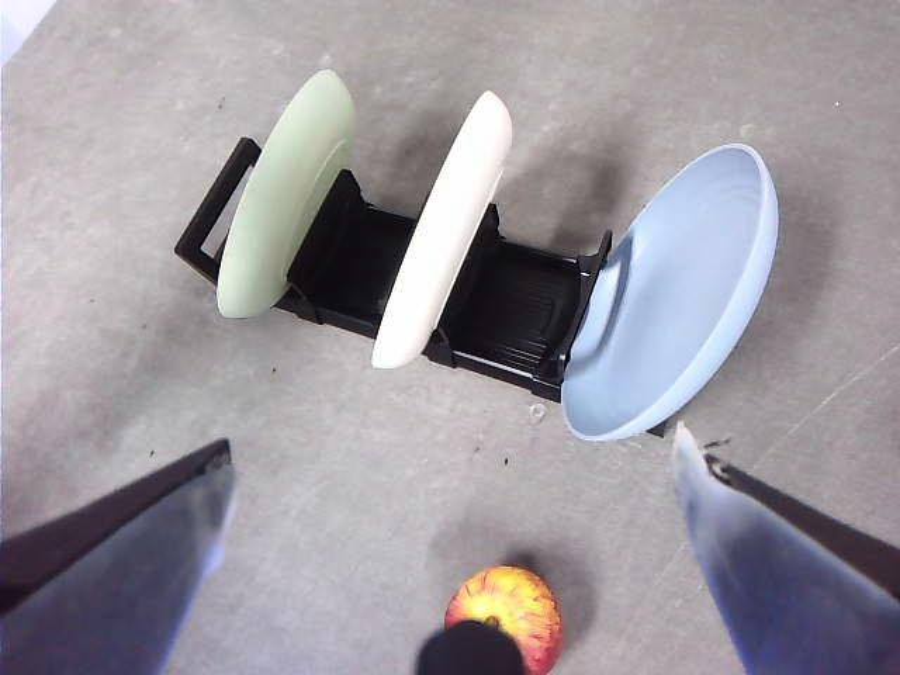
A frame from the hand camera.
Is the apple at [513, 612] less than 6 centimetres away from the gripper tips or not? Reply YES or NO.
YES
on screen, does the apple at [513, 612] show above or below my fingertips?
below
